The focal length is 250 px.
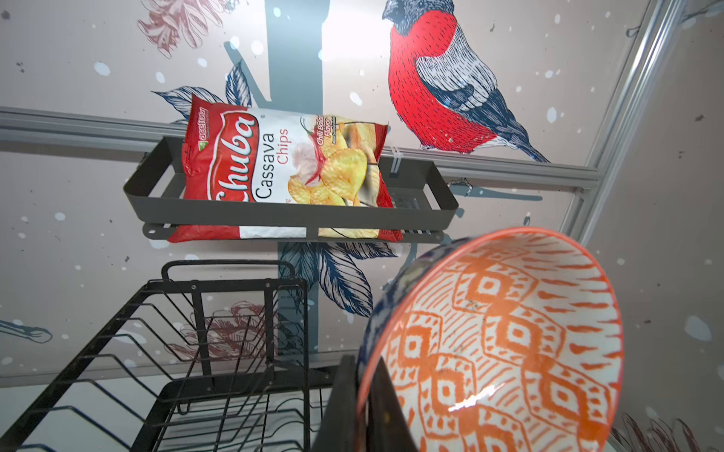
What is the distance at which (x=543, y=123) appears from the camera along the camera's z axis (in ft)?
1.663

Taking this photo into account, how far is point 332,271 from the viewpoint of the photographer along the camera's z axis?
1.788 feet

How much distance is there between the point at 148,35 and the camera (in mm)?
355

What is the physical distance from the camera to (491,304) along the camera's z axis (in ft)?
0.429

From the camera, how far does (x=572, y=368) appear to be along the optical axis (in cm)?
12.1

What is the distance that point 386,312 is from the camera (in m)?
0.081

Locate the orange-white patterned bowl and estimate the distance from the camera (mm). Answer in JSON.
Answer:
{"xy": [509, 344], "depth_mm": 132}

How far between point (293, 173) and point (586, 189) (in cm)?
61.0

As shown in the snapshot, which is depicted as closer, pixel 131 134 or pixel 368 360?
pixel 368 360

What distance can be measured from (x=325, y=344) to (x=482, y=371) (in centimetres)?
52.4

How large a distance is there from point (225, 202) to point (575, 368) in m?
0.308

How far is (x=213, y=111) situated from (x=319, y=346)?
1.613 ft

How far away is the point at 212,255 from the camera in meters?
0.480

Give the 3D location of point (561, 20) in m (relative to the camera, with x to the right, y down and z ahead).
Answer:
(0.354, -0.329, 0.447)

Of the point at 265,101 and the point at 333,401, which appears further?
the point at 265,101

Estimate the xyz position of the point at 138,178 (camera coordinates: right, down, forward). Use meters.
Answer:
(-0.255, -0.045, 0.293)

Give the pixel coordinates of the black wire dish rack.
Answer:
[219,352]

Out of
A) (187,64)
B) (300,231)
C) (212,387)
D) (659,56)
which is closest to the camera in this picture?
(300,231)

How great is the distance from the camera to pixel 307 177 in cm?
33.5
